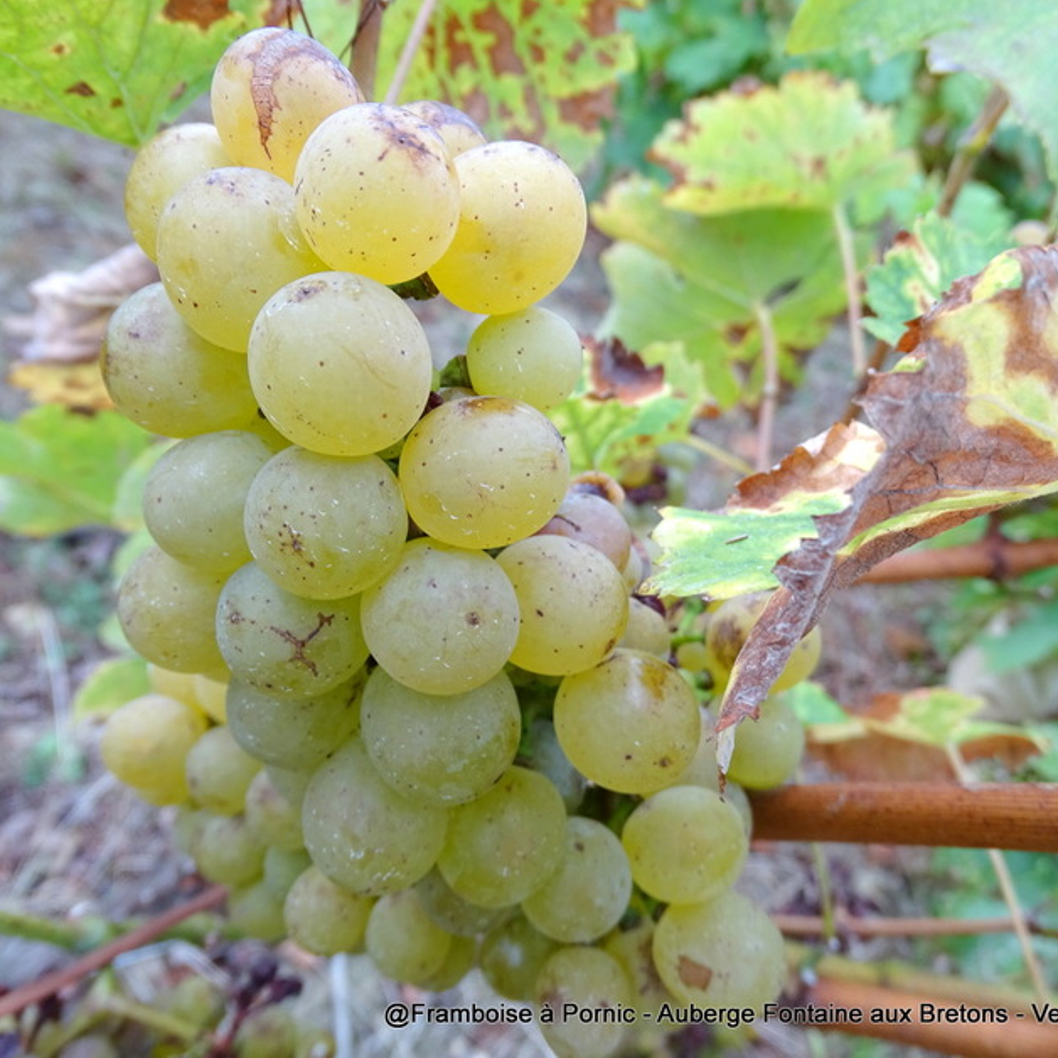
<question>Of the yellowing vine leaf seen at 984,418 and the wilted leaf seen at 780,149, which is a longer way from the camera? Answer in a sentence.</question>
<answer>Measured from the camera, the farther of the yellowing vine leaf seen at 984,418 and the wilted leaf seen at 780,149 is the wilted leaf.</answer>
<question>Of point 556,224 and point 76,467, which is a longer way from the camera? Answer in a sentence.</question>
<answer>Measured from the camera, the farther of point 556,224 and point 76,467 is point 76,467.</answer>
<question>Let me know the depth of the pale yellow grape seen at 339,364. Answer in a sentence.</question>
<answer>The z-distance from the camera to the pale yellow grape seen at 339,364 is 3.2 inches.</answer>
